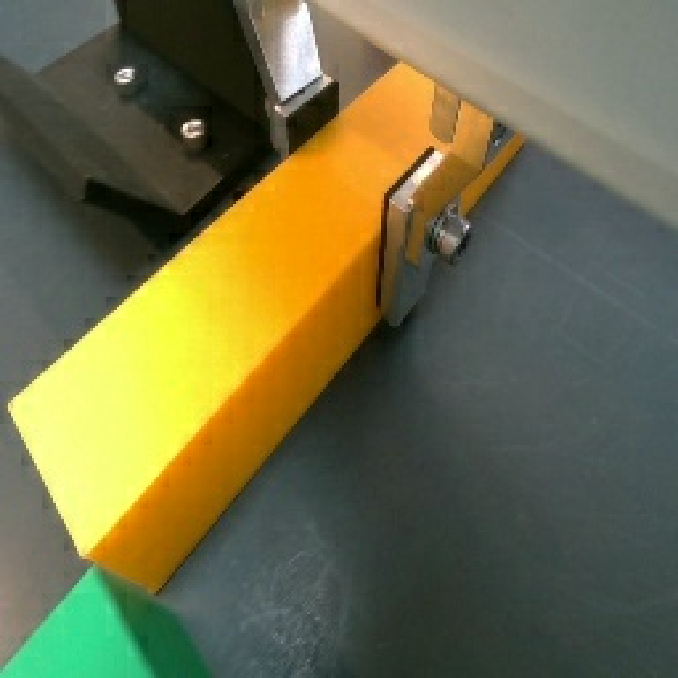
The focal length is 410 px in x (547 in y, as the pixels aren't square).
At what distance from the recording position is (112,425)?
9.4cm

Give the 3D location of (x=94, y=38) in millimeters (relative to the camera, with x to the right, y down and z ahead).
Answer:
(-127, -121, 220)

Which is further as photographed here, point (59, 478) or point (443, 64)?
point (59, 478)

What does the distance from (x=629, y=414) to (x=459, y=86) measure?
0.11 m

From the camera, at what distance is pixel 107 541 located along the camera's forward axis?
0.09 m

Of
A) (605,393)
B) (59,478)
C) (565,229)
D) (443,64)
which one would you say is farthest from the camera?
(565,229)

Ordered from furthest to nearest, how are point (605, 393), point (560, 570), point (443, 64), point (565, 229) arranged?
1. point (565, 229)
2. point (605, 393)
3. point (560, 570)
4. point (443, 64)

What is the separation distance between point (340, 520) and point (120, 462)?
60 millimetres

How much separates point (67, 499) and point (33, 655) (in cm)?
2.5

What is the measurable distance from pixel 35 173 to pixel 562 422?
0.746 ft

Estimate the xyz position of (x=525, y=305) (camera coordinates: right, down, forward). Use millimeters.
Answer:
(71, -9, 150)

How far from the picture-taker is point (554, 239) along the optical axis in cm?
16.4

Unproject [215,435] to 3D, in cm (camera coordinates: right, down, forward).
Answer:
(-2.8, 1.7, 9.9)

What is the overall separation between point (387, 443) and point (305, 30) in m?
0.10

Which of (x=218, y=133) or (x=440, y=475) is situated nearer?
(x=440, y=475)

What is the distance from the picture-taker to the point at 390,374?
0.14m

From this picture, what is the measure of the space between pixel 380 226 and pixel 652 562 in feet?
0.34

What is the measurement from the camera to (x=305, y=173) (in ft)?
0.42

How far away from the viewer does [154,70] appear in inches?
8.10

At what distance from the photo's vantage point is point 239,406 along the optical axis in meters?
0.10

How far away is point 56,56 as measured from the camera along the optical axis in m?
0.23

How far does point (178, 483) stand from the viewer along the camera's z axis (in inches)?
3.75

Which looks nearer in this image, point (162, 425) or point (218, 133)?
point (162, 425)
